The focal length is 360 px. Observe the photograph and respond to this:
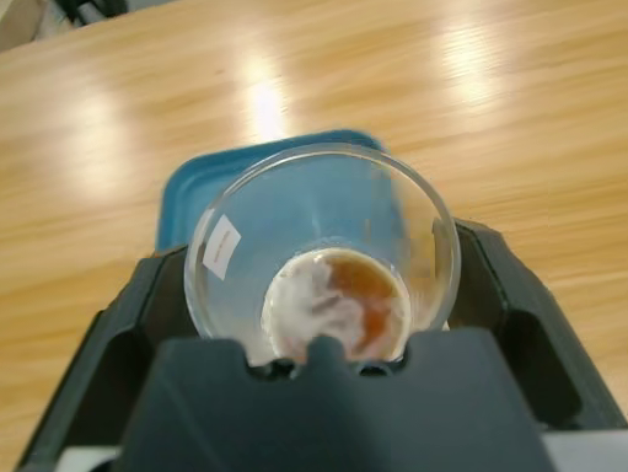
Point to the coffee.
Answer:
(343, 305)

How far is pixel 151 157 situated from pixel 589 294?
0.33 meters

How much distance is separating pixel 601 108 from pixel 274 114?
0.24m

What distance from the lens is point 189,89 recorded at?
350 mm

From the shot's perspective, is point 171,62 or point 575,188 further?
point 171,62

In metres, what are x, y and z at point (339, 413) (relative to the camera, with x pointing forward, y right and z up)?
(0.046, 0.003, -0.023)

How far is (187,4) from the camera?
41.6cm

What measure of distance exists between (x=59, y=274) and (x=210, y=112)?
0.589ft

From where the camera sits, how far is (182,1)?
0.42 m

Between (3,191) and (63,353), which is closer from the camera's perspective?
(63,353)

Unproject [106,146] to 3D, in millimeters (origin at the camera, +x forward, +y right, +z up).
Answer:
(337, -186, 79)

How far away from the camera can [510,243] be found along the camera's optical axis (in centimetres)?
22.1

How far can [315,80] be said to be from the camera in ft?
1.06

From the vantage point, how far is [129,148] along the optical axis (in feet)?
1.08

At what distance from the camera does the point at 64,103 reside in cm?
37.9

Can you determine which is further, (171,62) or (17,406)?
(171,62)

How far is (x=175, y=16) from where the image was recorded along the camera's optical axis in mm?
410

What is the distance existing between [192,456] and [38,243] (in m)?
0.33
